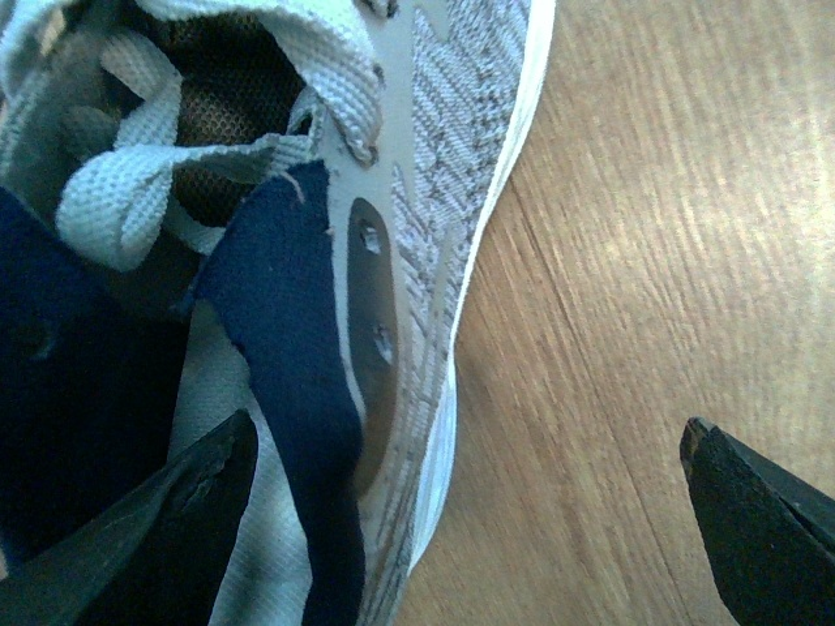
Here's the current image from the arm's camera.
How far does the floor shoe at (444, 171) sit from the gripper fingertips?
5.7 centimetres
